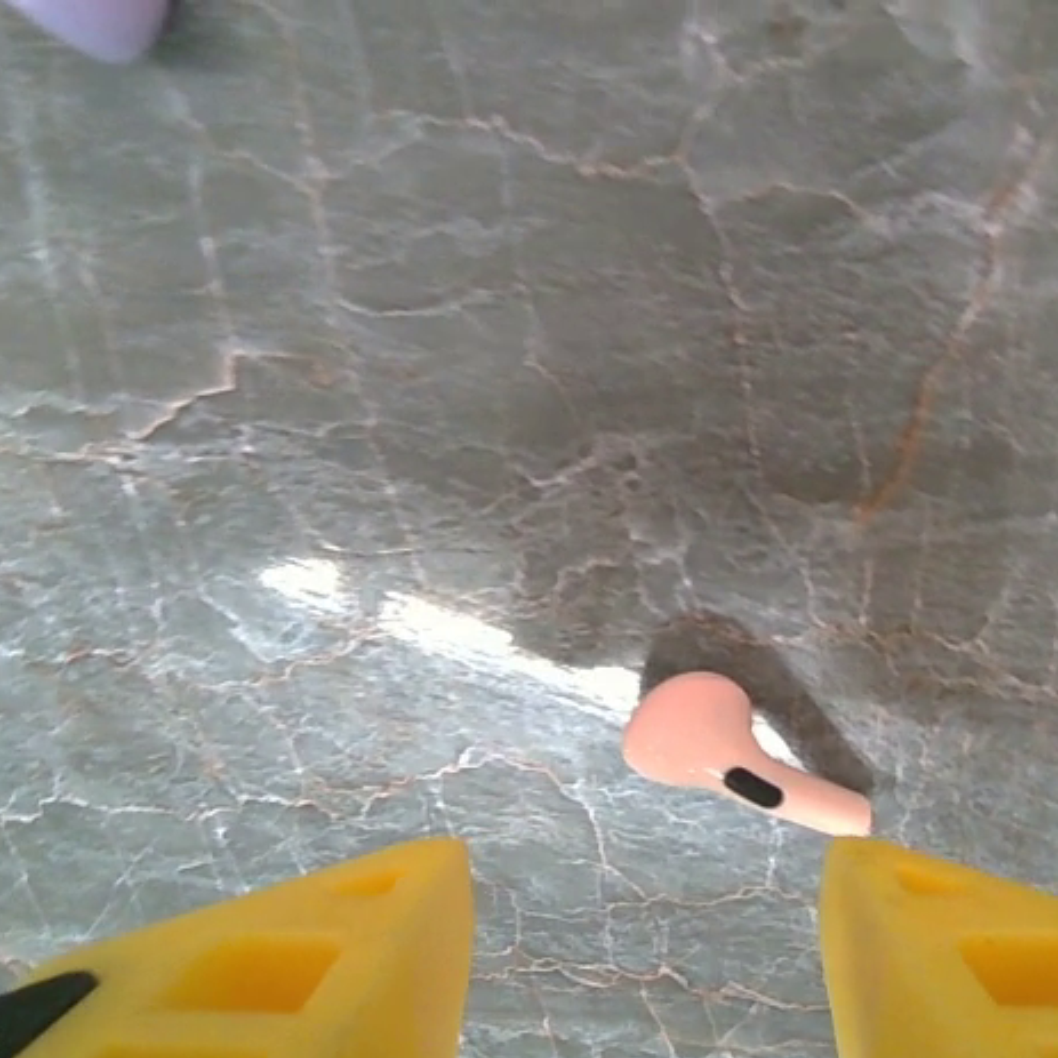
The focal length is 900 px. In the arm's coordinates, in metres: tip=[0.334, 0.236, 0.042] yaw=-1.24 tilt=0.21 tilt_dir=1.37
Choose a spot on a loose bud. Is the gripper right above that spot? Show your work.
Loose bud: at (718, 759)
Where the gripper would land: (669, 787)
Gap right in the picture: about 0.006 m
Gap up in the picture: about 0.005 m
Picture right, in the arm's axes = (cos(yaw), sin(yaw)) = (cos(-1.24), sin(-1.24)) = (0.325, -0.946)
Picture up, in the arm's axes = (-sin(yaw), cos(yaw)) = (0.946, 0.325)
Move = gap right * picture right + gap up * picture up = 0.006 * (0.325, -0.946) + 0.005 * (0.946, 0.325) = (0.007, -0.004) m
New position = tip + move = (0.334, 0.236) + (0.007, -0.004) = (0.341, 0.232) m
Distance to move = sqrt(0.007^2 + (-0.004)^2) = 0.008 m
Lined up (within 0.02 m)? 0.008 < 0.02, so yes
